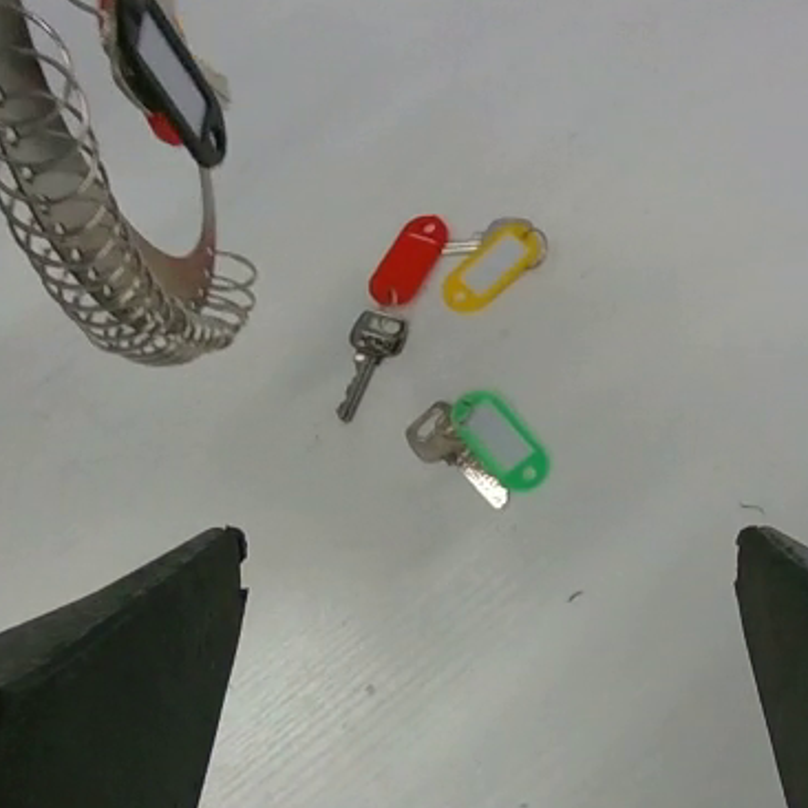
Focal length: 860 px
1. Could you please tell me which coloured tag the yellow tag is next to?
The yellow tag is next to the red tag.
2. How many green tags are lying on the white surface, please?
One green tag.
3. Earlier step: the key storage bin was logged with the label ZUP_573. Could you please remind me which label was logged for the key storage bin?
The key storage bin was logged with the label ZUP_573.
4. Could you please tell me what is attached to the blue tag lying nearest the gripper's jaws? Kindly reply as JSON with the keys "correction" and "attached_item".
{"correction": "The tag nearest the jaws is green, not blue.", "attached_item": "key"}
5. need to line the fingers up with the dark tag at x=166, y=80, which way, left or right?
Left.
